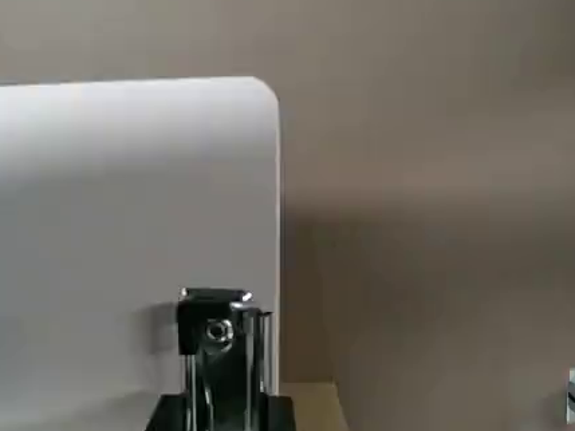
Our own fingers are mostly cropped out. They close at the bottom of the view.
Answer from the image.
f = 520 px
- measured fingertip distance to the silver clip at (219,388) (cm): 1.8
